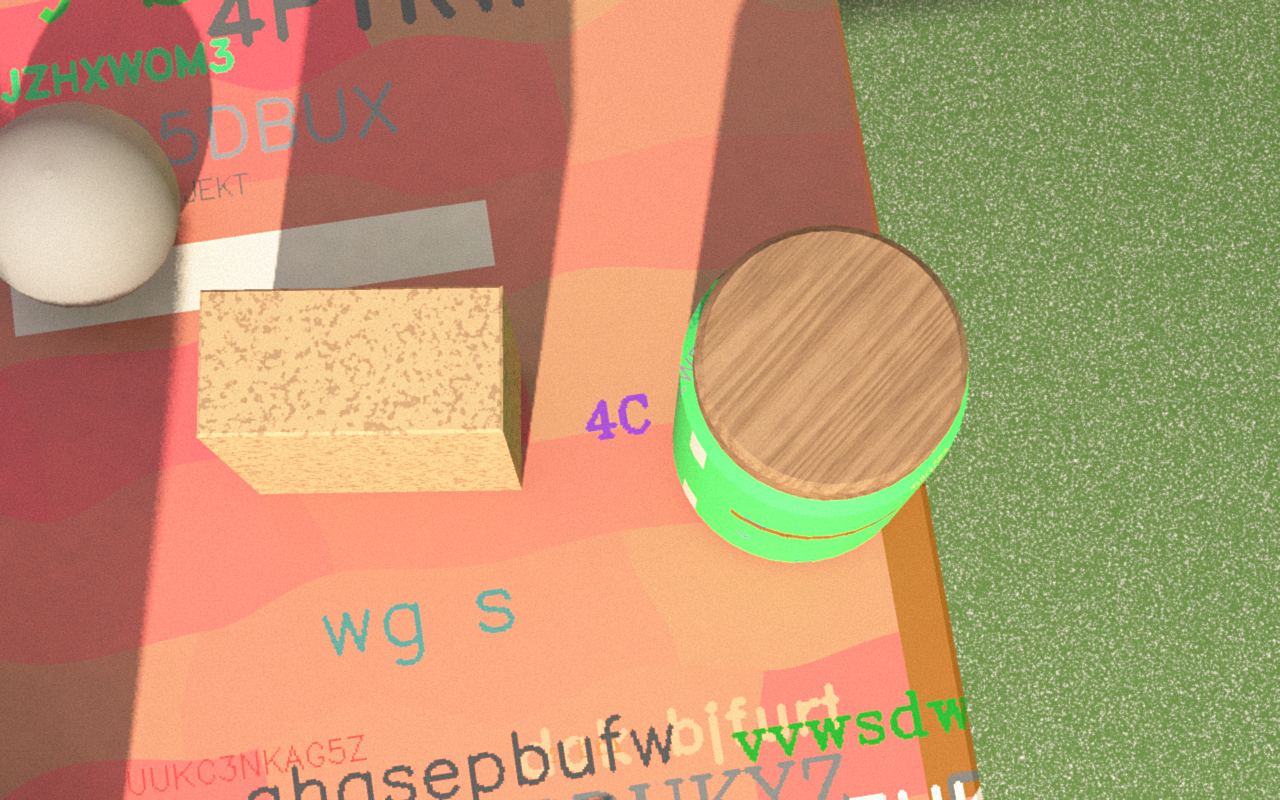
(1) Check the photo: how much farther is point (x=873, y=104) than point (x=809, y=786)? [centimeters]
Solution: 83.8
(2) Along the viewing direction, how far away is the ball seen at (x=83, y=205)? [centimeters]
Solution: 57.7
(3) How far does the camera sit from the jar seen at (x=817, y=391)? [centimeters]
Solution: 50.3
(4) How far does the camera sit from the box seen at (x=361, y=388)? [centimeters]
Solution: 52.7
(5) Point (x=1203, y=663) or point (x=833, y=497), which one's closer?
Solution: point (x=833, y=497)
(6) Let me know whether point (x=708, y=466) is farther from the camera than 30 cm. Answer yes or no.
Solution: yes
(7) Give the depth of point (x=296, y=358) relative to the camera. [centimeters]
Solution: 52.9
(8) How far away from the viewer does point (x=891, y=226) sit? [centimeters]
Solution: 142.5
